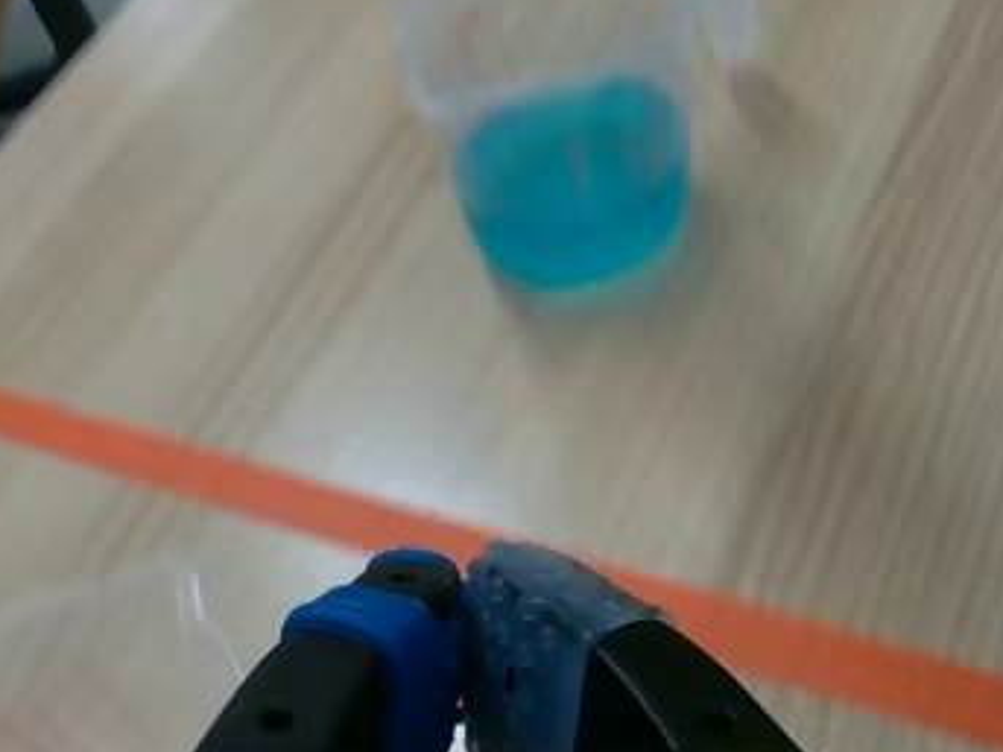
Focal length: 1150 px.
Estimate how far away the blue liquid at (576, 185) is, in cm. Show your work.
True size ≈ 7.2 cm
Opposite edges: (467, 212), (688, 159)
Apparent size = √((688 - 467)² + (212 - 159)²) = 227 px
Depth = focal length × true size / apparent size = 1150 × 7.2 / 227 = 36.5 cm
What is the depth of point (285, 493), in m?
0.377
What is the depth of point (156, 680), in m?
0.351
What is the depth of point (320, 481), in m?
0.376
